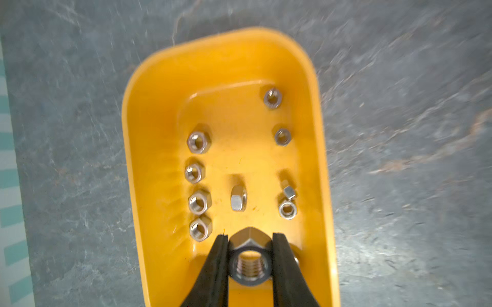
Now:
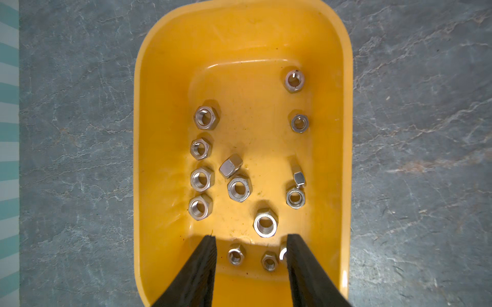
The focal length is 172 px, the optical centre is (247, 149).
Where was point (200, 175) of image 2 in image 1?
[197, 199]
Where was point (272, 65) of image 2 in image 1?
[251, 87]
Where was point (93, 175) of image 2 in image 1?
[95, 210]
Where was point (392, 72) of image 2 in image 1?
[362, 80]
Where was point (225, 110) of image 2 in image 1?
[213, 134]
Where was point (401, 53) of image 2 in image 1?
[368, 61]
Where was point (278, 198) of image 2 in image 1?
[272, 211]
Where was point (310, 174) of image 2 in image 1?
[299, 184]
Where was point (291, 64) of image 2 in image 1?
[267, 83]
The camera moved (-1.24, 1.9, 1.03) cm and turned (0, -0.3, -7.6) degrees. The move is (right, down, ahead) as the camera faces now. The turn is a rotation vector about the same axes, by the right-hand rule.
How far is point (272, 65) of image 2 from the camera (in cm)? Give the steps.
Match in image 1: (251, 87)
Lens distortion: small, but non-square pixels can throw off triangulation
Depth ~ 18.0 cm
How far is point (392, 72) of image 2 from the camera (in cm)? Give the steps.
Match in image 1: (362, 80)
Lens distortion: small, but non-square pixels can throw off triangulation
Depth ~ 16.1 cm
